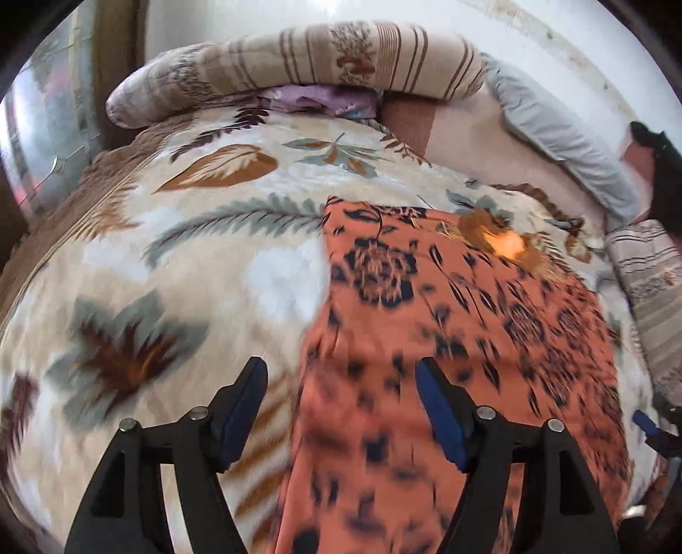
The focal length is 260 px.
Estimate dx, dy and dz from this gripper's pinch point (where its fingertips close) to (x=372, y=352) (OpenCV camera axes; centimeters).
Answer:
(2.3, 0.7, 4.7)

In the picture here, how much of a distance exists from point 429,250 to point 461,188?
258 millimetres

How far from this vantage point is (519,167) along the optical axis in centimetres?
44.3

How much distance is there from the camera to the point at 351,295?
20.2 cm

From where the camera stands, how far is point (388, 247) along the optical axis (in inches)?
9.61

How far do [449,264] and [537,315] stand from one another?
133 mm

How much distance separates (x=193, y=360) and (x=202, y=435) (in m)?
0.112

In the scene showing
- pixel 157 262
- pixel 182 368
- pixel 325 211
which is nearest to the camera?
pixel 182 368

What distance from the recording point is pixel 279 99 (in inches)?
13.95

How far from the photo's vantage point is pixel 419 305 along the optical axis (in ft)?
0.694

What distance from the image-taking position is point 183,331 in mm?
168

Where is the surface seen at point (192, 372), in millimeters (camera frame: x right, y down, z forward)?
(-101, 55, 153)

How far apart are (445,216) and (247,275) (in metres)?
0.255

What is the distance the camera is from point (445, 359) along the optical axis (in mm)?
184

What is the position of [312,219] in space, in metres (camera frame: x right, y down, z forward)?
(-0.029, -0.079, 0.273)

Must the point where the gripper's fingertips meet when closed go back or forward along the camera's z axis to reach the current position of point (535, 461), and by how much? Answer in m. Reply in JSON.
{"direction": "back", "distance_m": 0.078}

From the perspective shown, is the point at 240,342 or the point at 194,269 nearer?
the point at 240,342

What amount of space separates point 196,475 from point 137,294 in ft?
0.627

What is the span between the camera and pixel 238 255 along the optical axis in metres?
0.223

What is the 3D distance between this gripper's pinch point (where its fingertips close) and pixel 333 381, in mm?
34

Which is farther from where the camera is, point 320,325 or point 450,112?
point 450,112

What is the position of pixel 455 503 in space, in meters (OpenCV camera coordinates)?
(0.081, 0.148, 0.125)

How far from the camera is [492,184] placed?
0.479 m

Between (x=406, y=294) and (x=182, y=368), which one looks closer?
(x=182, y=368)

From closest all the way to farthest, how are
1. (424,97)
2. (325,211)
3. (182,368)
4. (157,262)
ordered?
1. (182,368)
2. (157,262)
3. (325,211)
4. (424,97)

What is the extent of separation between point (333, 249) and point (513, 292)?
0.213 metres

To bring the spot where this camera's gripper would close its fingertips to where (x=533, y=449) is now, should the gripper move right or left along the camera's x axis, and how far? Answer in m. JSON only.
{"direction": "right", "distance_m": 0.062}
